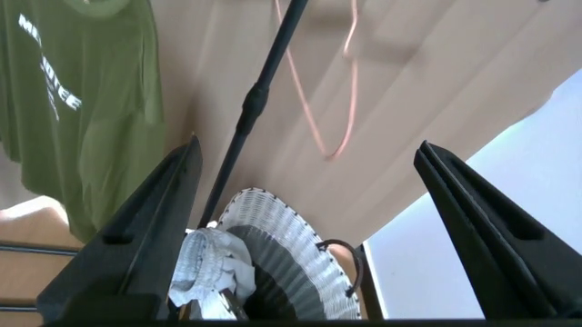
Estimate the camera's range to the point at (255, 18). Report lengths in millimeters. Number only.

572

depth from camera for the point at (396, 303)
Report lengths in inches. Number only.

43.3

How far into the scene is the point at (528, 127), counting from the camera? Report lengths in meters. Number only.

0.778

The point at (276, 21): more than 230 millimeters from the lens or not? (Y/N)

Y

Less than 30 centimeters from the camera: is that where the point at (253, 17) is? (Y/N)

N

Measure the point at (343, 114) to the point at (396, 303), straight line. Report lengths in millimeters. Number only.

762

